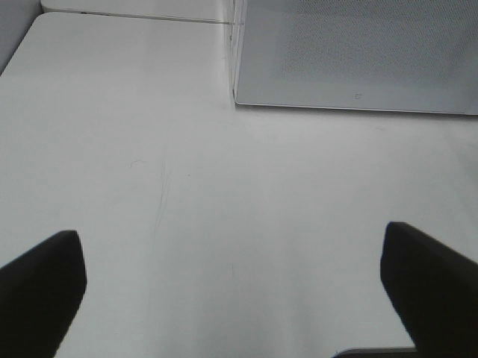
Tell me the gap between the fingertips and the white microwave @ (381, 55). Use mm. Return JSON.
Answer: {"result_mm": 436}
